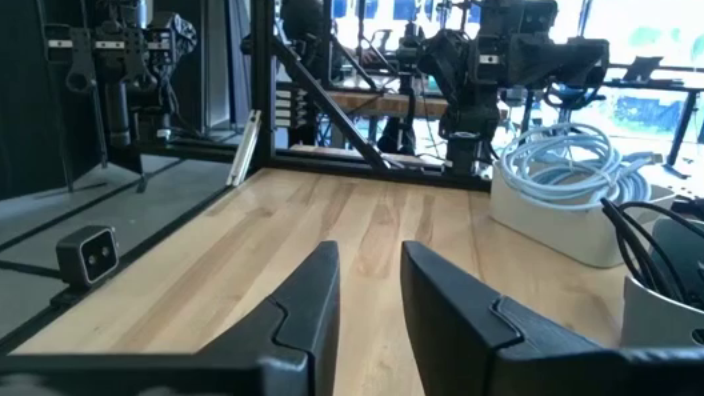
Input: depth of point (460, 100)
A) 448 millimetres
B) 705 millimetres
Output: B
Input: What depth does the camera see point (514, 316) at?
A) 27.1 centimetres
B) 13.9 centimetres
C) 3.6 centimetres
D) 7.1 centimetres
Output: D
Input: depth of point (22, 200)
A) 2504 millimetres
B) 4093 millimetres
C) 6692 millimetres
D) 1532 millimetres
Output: A
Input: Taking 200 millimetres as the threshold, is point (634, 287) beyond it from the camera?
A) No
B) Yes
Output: B
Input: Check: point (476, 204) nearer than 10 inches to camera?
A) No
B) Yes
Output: A
